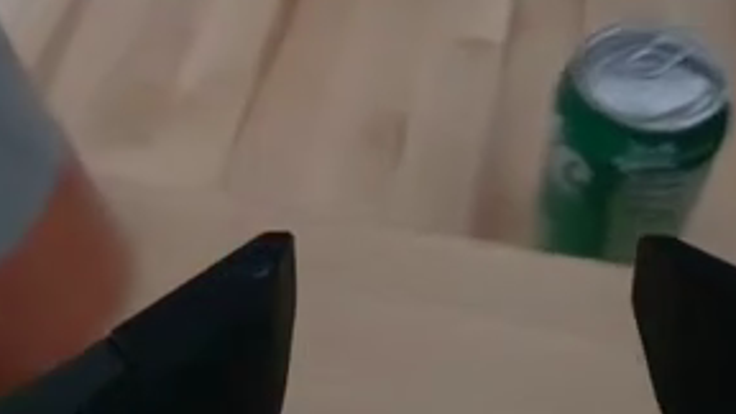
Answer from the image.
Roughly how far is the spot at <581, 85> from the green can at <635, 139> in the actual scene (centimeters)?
The distance is about 2.8 centimeters.
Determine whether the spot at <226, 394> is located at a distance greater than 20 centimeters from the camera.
no
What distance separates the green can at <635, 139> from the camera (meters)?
I'd estimate 0.289 meters.
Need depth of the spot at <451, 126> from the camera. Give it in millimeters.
Its depth is about 441 millimeters.
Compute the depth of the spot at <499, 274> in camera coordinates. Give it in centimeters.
Roughly 23.2 centimeters.
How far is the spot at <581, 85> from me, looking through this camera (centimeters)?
It's roughly 29.8 centimeters from the lens.
